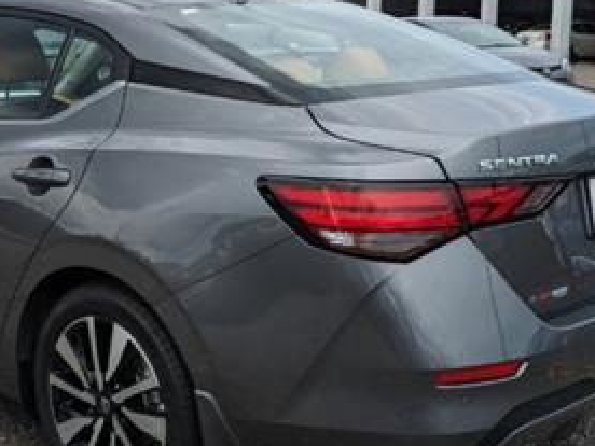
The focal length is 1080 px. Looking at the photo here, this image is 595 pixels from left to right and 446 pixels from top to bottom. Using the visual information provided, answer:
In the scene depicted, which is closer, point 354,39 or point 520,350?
point 520,350

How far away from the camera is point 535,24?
3653 centimetres

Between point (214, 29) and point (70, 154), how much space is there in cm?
57

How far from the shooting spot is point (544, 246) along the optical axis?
263cm

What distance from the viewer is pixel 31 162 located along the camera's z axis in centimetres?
308

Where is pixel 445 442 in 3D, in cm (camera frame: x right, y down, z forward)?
(33, 50, 252)

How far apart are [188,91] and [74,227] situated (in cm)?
48

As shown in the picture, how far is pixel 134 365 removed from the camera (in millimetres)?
2895

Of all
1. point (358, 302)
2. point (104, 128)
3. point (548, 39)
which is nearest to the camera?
point (358, 302)

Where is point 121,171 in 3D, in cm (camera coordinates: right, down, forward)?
(-47, -14, 286)

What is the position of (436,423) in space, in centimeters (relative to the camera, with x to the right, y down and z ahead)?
(31, 45, 250)

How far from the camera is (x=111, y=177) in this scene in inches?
113

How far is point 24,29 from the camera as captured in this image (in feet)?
11.1

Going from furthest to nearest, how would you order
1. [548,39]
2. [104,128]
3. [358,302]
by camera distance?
[548,39], [104,128], [358,302]

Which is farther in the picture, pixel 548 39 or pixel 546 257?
pixel 548 39

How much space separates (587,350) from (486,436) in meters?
0.37

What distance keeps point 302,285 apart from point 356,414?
33cm

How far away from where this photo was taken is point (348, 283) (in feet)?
8.09

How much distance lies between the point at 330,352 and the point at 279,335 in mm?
131

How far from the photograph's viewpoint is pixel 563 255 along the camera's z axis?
2.69m

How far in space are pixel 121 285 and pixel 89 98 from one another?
0.59 metres

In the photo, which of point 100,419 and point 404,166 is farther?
point 100,419

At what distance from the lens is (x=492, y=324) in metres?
2.52
